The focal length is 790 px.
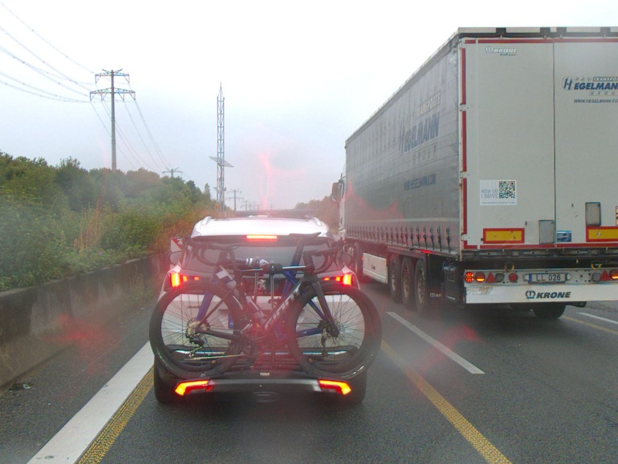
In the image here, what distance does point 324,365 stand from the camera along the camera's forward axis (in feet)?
19.0

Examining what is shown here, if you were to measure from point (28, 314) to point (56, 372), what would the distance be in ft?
2.17

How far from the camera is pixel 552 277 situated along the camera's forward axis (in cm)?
1073

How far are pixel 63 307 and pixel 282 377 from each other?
16.8 ft

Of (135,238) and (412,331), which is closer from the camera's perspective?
(412,331)

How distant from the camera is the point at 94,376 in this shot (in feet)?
26.1

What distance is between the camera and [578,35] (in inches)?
408

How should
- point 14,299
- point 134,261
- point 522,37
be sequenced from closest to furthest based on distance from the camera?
1. point 14,299
2. point 522,37
3. point 134,261

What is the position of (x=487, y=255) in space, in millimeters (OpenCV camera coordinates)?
(2349, 296, 10436)

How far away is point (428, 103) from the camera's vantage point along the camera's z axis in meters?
12.7

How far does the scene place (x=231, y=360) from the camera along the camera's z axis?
5.63 meters

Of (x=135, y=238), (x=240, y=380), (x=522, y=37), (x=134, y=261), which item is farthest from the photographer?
(x=135, y=238)

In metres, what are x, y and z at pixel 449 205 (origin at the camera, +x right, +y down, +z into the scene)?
(2.01, -0.36, 11.36)

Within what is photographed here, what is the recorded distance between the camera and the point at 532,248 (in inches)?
408

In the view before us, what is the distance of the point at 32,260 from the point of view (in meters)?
8.79

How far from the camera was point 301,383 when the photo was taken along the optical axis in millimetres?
5418

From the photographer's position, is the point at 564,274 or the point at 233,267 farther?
the point at 564,274

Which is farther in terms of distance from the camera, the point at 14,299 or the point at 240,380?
the point at 14,299

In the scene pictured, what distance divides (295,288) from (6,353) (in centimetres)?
315

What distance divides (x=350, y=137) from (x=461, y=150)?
1282cm

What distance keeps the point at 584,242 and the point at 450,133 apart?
229 cm

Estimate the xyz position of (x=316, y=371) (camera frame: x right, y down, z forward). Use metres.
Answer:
(0.05, 0.93, 5.54)

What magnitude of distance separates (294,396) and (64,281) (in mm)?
5351
